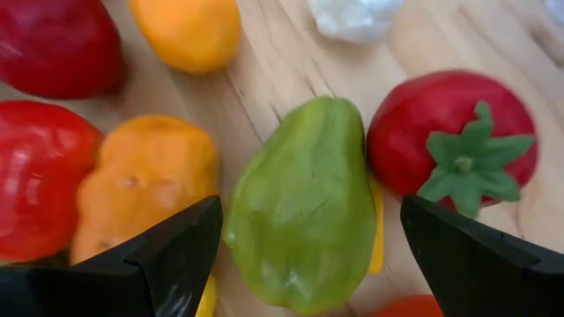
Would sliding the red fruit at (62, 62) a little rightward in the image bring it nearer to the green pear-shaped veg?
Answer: yes
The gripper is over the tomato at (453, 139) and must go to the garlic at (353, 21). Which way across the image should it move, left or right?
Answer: left
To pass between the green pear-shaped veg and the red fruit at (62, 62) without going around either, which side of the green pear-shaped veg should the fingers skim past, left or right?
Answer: left
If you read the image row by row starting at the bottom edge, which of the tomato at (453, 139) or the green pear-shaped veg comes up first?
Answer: the green pear-shaped veg
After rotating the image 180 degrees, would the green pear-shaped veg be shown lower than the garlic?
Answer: no
